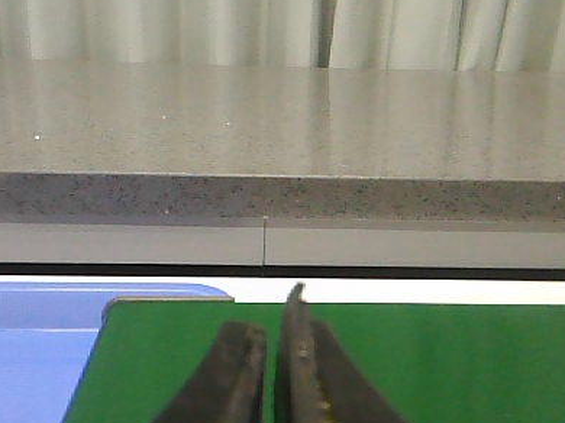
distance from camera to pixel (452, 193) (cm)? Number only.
60.9
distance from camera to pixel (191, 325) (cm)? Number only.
41.1
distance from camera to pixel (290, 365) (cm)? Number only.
9.8
